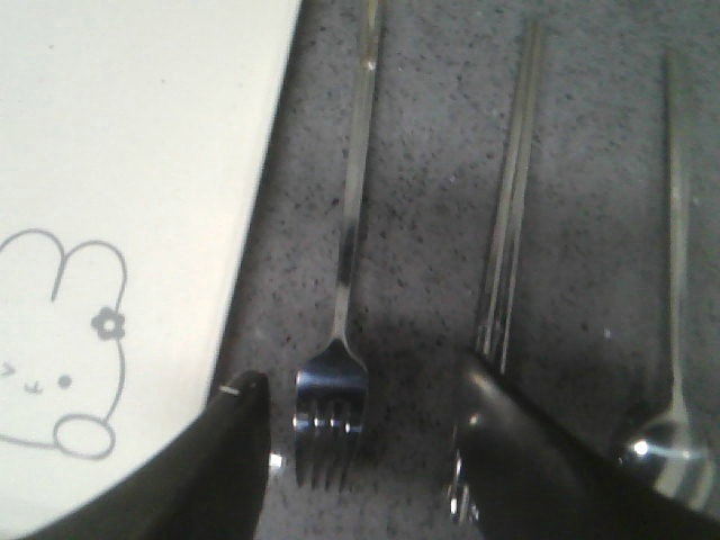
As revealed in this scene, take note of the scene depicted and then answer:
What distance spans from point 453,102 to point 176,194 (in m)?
0.112

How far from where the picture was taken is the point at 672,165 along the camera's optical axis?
22.0cm

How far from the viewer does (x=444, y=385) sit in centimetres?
20.3

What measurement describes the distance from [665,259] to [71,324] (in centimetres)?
22.0

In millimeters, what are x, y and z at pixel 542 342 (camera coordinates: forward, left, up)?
(207, -69, -32)

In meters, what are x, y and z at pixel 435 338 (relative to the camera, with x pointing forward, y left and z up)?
(0.205, -0.029, -0.030)

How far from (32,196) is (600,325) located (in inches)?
8.41

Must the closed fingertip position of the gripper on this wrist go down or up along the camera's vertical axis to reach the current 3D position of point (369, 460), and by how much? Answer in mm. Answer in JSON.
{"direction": "down", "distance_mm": 41}

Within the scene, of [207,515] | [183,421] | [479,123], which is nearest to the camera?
[207,515]

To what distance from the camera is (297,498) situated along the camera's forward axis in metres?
0.195

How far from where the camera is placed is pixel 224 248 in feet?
0.662

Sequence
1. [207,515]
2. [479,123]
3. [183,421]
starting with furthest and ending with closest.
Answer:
[479,123] > [183,421] > [207,515]

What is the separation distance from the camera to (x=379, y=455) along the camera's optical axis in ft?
0.651

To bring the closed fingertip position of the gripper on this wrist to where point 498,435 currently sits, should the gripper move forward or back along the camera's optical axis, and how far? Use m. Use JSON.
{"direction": "back", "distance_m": 0.028}

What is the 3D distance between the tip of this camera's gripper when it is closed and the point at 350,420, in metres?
0.080

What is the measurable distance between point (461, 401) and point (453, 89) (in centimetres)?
14.5

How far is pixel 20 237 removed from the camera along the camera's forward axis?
19.8cm

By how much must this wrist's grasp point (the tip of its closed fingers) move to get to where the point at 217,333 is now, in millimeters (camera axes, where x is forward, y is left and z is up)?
(76, 51, 5)

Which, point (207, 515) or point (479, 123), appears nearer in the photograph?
point (207, 515)

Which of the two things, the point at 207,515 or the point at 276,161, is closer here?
the point at 207,515

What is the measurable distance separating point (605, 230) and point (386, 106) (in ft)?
0.319

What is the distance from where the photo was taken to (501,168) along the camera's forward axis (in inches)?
8.47

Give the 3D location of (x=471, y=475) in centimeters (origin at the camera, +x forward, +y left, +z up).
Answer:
(10.7, -2.2, -4.2)

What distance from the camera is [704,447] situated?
20.6 centimetres

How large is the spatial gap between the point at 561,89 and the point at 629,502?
0.188 m

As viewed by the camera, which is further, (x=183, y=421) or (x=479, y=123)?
(x=479, y=123)

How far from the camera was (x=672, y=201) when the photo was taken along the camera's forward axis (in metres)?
0.218
